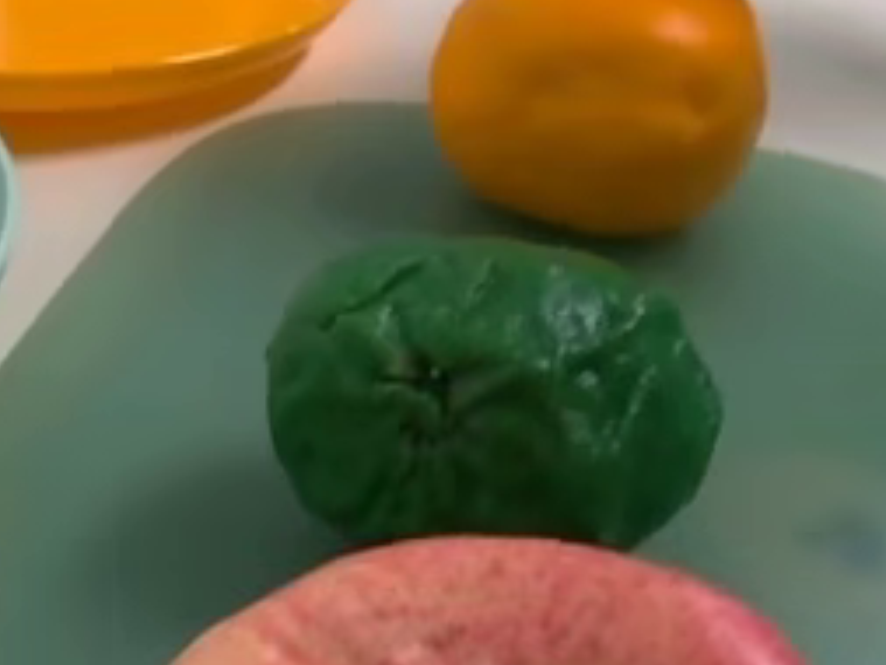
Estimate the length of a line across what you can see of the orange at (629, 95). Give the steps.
Real span ≈ 7.1 cm
Opposite edges: (434, 56), (761, 122)
Apparent span = √((761 - 434)² + (122 - 56)²) = 334 px
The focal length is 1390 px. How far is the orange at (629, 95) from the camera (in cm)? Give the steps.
Distance = focal length × real span / apparent span = 1390 × 7.1 / 334 = 29.5 cm
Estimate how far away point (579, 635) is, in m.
0.117
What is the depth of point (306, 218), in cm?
31.4
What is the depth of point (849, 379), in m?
0.274
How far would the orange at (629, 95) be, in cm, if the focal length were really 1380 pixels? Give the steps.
Distance = focal length × real span / apparent span = 1380 × 7.1 / 334 = 29.3 cm
